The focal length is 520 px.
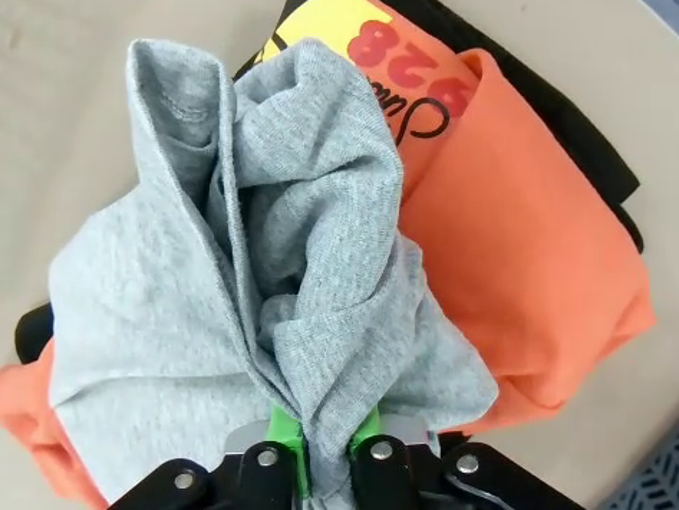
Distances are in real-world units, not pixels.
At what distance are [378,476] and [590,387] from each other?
0.765 feet

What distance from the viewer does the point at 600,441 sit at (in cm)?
29.2

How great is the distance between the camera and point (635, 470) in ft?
0.979

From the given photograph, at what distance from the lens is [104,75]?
9.39 inches

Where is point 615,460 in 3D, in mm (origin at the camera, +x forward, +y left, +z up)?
(297, -183, -137)

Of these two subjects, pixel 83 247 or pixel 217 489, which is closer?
pixel 217 489

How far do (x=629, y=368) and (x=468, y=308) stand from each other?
0.560 ft

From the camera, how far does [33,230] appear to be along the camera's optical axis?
0.265 metres

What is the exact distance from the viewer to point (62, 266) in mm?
182

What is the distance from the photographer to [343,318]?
11.9cm

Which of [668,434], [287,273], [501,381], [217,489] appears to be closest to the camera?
[217,489]

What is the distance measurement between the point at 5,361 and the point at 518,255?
1.042 feet

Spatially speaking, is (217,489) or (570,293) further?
(570,293)

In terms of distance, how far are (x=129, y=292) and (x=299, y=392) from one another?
0.073 metres

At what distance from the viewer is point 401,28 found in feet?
0.543

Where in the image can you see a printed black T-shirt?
[524, 79]

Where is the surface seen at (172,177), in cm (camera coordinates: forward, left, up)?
(12.3, 4.1, 1.9)

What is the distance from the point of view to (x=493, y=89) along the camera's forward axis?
0.158 metres
